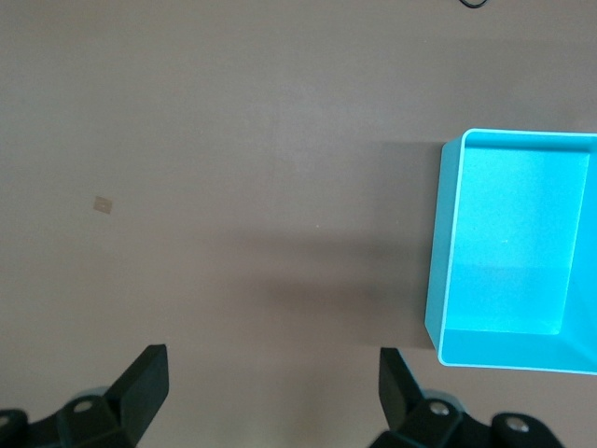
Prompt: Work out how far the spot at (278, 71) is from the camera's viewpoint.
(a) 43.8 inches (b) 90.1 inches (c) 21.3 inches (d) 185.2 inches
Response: (c)

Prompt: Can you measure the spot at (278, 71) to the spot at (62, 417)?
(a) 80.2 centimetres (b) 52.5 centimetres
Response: (b)

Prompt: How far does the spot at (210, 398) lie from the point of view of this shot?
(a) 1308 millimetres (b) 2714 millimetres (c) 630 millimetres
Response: (c)

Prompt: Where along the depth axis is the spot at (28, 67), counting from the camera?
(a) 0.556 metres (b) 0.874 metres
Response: (a)

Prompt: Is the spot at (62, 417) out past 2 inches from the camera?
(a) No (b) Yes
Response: (b)

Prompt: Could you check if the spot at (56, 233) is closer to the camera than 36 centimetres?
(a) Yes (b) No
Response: (b)

